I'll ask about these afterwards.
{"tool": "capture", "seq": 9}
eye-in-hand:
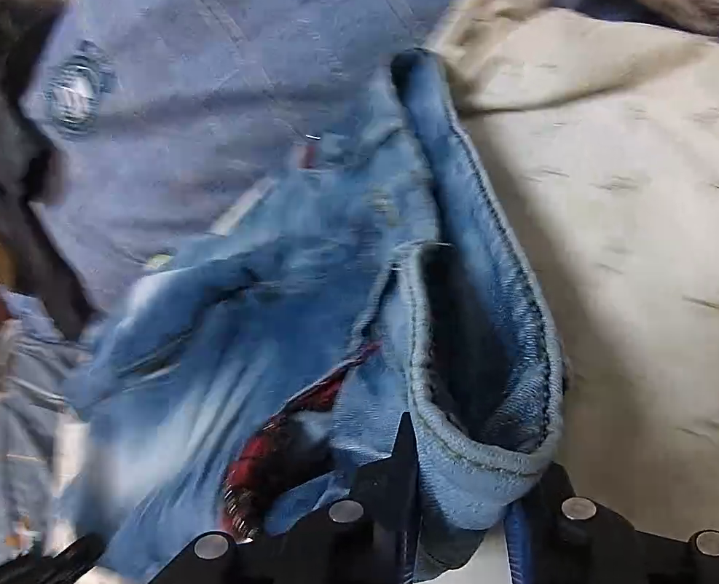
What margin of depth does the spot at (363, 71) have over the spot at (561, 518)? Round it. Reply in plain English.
The distance from the camera to the spot at (363, 71) exceeds that to the spot at (561, 518) by 33 centimetres.

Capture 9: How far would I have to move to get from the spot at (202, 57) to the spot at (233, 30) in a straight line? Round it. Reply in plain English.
Between the spot at (202, 57) and the spot at (233, 30), the distance is 5 centimetres.

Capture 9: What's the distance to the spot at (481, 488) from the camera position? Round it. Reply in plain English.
The range from the camera to the spot at (481, 488) is 8 centimetres.

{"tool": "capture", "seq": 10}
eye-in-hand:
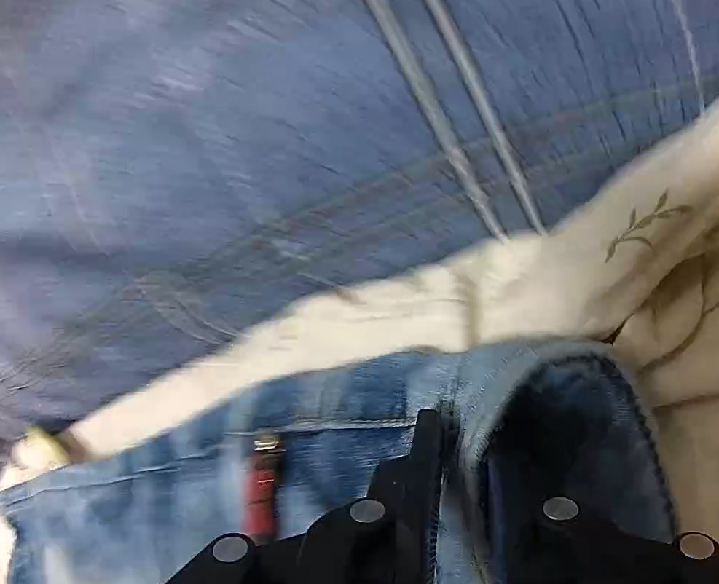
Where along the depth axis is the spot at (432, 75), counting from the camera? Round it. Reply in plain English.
The spot at (432, 75) lies at roughly 12 centimetres from the camera.

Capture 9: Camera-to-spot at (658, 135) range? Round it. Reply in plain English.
The spot at (658, 135) has a depth from the camera of 17 centimetres.

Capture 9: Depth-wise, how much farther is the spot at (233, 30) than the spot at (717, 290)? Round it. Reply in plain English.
The camera's distance to the spot at (233, 30) is greater than its distance to the spot at (717, 290) by 29 centimetres.

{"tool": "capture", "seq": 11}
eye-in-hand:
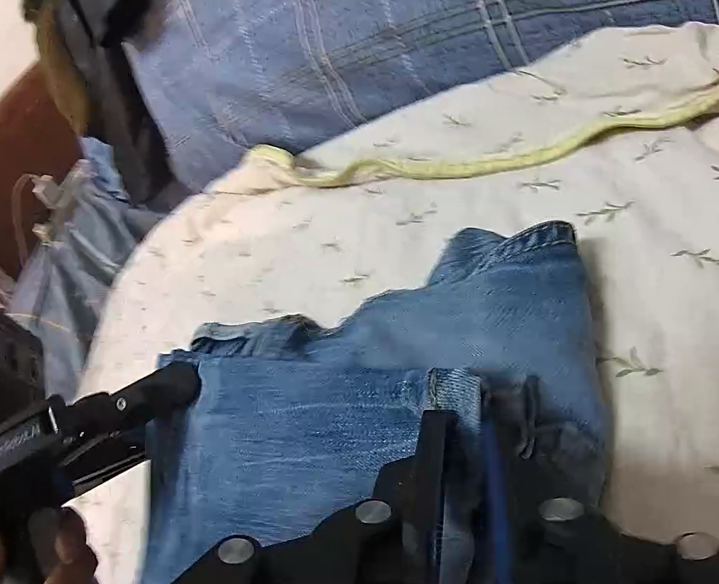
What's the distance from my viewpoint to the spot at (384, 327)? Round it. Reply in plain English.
Along the camera's viewing axis, the spot at (384, 327) is 17 centimetres out.

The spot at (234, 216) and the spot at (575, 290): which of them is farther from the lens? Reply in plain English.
When the spot at (234, 216) and the spot at (575, 290) are compared by camera distance, the farther is the spot at (234, 216).

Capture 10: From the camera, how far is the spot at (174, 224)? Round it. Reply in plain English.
Measured from the camera, the spot at (174, 224) is 17 centimetres away.

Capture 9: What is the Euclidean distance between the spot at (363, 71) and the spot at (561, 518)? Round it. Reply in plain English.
The actual distance between the spot at (363, 71) and the spot at (561, 518) is close to 42 centimetres.

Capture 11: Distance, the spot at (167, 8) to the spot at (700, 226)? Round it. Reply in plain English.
As the crow flies, the spot at (167, 8) to the spot at (700, 226) is 55 centimetres.

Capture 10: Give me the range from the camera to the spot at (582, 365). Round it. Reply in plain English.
The estimated depth of the spot at (582, 365) from the camera is 10 centimetres.

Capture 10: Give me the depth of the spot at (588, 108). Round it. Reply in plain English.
The photo places the spot at (588, 108) at a depth of 11 centimetres.

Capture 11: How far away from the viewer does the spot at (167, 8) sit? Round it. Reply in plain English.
The range from the camera to the spot at (167, 8) is 41 centimetres.

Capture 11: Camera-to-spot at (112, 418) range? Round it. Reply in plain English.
The distance from the camera to the spot at (112, 418) comes out to 18 centimetres.

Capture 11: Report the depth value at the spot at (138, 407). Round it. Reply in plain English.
The spot at (138, 407) appears at a camera distance of 18 centimetres.

